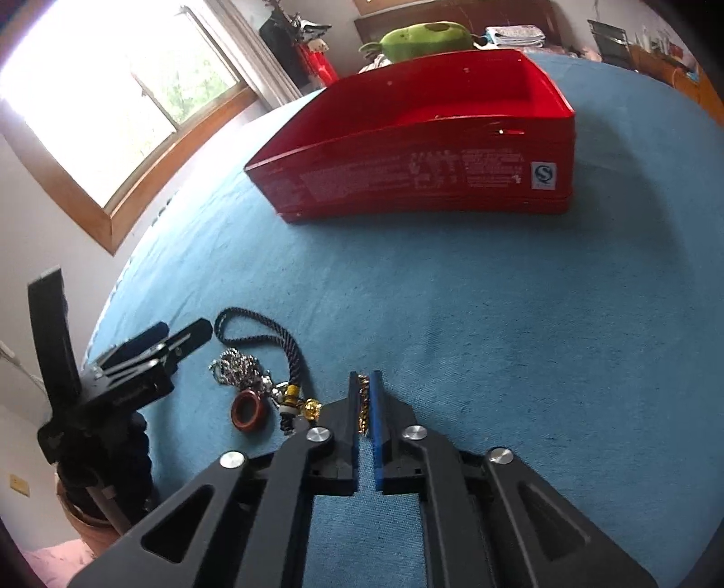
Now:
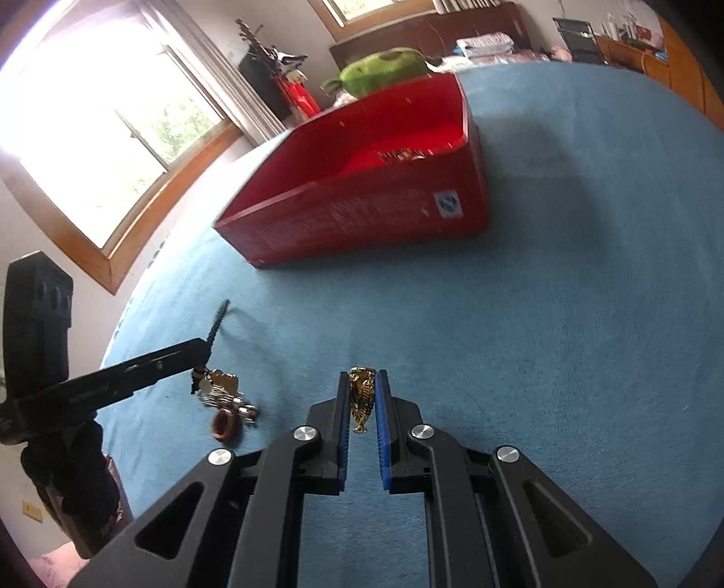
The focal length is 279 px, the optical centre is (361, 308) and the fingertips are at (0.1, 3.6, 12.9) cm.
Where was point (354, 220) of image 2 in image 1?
[433, 176]
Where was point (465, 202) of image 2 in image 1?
[560, 177]
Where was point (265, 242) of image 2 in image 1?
[309, 191]
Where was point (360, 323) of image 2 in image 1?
[439, 294]
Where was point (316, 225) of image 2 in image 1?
[381, 175]
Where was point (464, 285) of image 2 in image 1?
[553, 266]
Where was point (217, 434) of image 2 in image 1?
[237, 421]
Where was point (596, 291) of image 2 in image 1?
[672, 288]
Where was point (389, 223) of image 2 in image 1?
[473, 185]
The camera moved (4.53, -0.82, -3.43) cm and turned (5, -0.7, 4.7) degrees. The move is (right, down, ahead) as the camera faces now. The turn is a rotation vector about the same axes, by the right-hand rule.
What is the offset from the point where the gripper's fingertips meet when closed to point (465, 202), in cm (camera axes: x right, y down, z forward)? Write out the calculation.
Same point in image 1: (560, 177)
Lens distortion: too large to triangulate
Depth by eye ≈ 15.9 cm
Right of the camera ≈ 6.6 cm
Down from the camera ≈ -6.7 cm
From the fingertips = (right, down, depth) - fingertips = (6.6, -6.7, 15.9) - (0.1, 3.6, 12.9) = (6.5, -10.3, 3.0) cm
Between the fingers? no
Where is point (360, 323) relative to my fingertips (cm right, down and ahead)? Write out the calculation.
Same point in image 1: (439, 294)
Lens distortion: small
Without the rotation = (439, 294) rotated by (-5, 0.7, -4.7) degrees = (442, 312)
Parallax in x = 442 - 360 = 82 px
Pixels from centre = 442 - 361 = 81 px
Depth = (focal length * move right - pixels from centre * move ahead) / parallax = (279 * 4.53 - 81 * (-3.43)) / 82 = (1263.87 - (-277.83)) / 82 = 1541.7 / 82 = 18.8 cm
Right of the camera = (x - centre x) * depth / focal length = (360 - 361) * 18.8 / 279 = -0.1 cm
Down from the camera = (y - centre y) * depth / focal length = (323 - 308) * 18.8 / 279 = 1.0 cm
From the fingertips = (right, down, depth) - fingertips = (-0.1, 1.0, 18.8) - (0.1, 3.6, 12.9) = (-0.2, -2.6, 5.9) cm
Between the fingers? no
